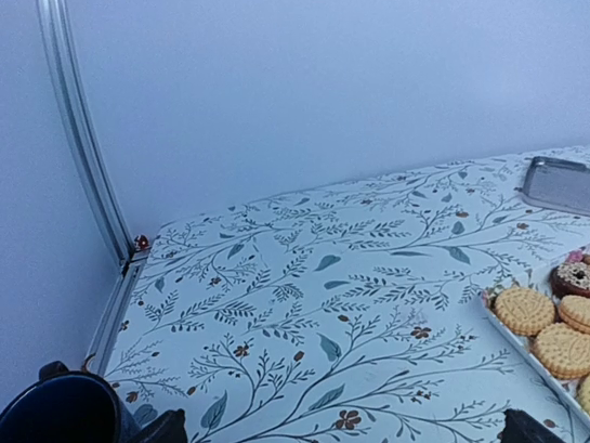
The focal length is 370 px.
<question>If the hand keeps moving straight where it points, how far until the fingertips are level with the flowered tray at (x=541, y=370)? Reply in plain English.</question>
<answer>About 9.0 cm along the axis.</answer>
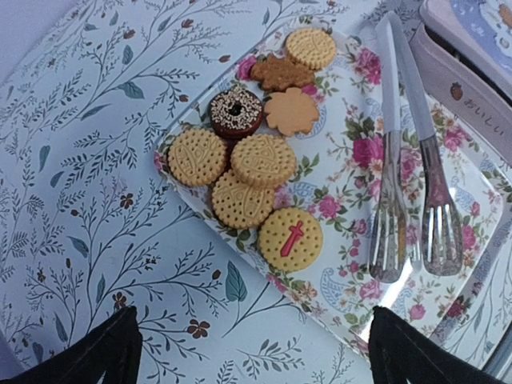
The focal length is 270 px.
<question>If the hand keeps moving straight where it points, how far until the fingertips are level with the cookies? Reply in plain English.</question>
<answer>About 12.6 cm along the axis.</answer>
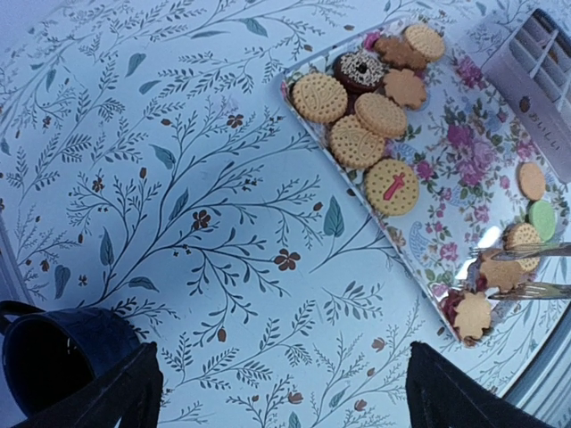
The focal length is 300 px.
<question>If the hand keeps moving straight where it points, how far until the fingertips are level with the floral plate at (x=464, y=178)? Reply in plain English.</question>
<answer>About 17.6 cm along the axis.</answer>
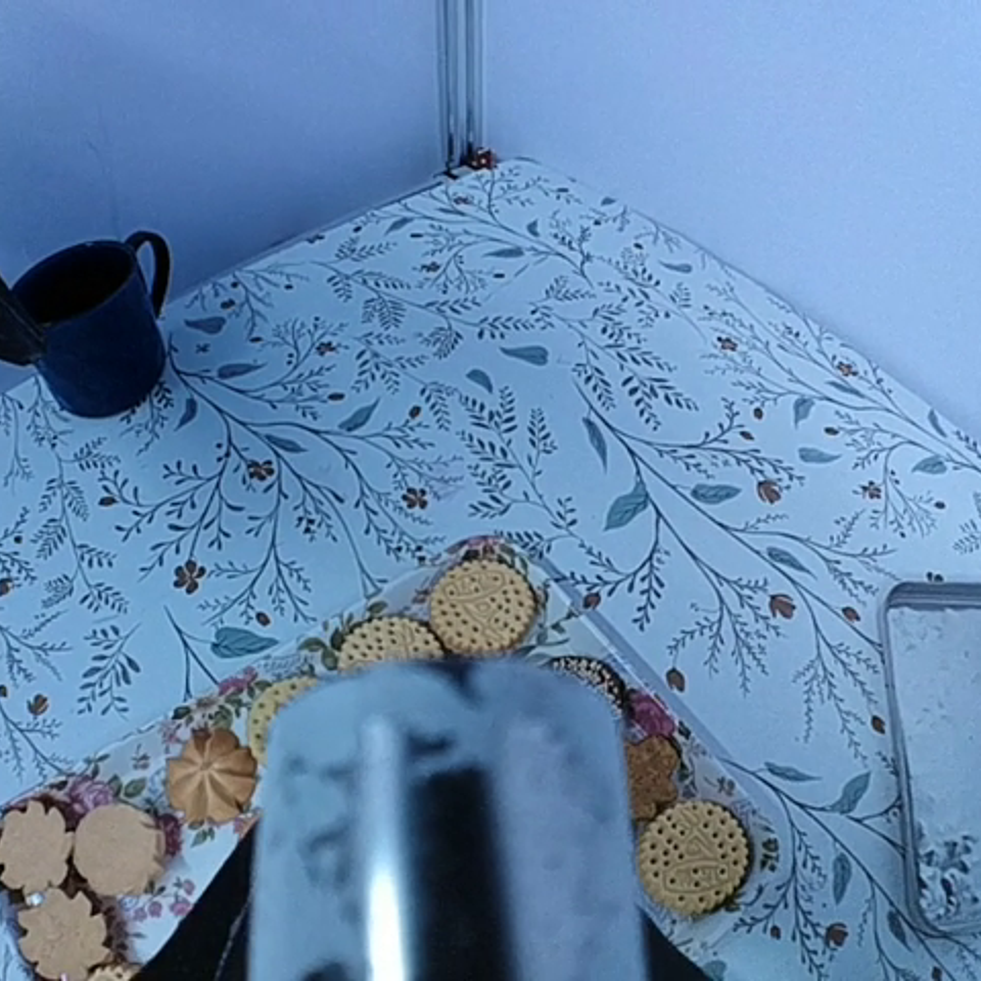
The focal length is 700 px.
<question>If the hand keeps moving straight where it points, how far until the fingertips are level with the flat grey lid at (x=971, y=759)? Reply in plain English.</question>
<answer>About 10.1 cm along the axis.</answer>
